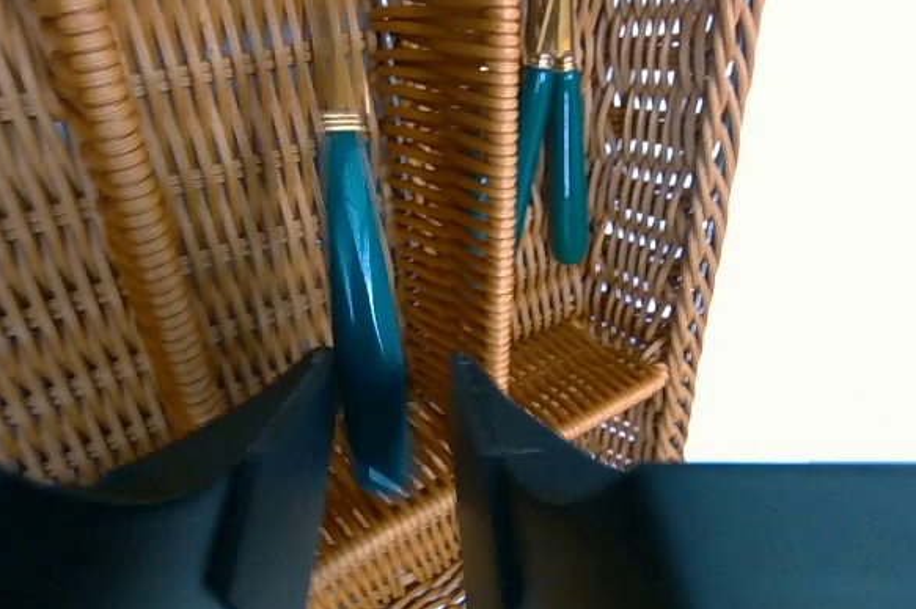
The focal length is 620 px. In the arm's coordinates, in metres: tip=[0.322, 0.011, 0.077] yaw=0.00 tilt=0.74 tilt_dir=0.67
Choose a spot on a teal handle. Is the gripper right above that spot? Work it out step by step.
Teal handle: at (567, 179)
Where the gripper would land: (388, 363)
Gap right in the picture ~ 0.108 m
Gap up in the picture ~ 0.019 m
Picture right, in the arm's axes = (cos(yaw), sin(yaw)) = (cos(0.00), sin(0.00)) = (1.000, 0.000)
Picture up, in the arm's axes = (-sin(yaw), cos(yaw)) = (0.000, 1.000)
Move = gap right * picture right + gap up * picture up = 0.108 * (1.000, 0.000) + 0.019 * (0.000, 1.000) = (0.108, 0.019) m
Target = tip + move = (0.322, 0.011) + (0.108, 0.019) = (0.430, 0.030) m
Length of the move = sqrt(0.108**2 + 0.019**2) = 0.110 m
Lined up (within 0.02 m)? 0.110 >= 0.02, so no
